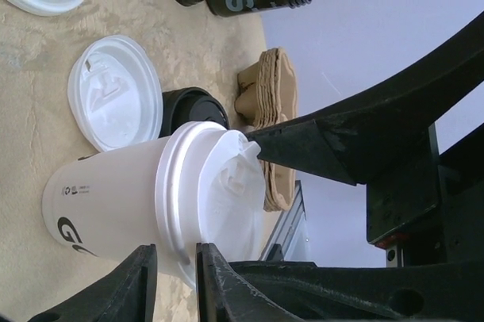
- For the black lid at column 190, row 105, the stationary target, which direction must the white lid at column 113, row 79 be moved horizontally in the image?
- right
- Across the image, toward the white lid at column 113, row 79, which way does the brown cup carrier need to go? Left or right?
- left
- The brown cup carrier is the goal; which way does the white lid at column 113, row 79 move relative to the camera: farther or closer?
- farther
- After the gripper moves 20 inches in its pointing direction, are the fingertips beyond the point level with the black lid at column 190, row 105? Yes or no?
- yes
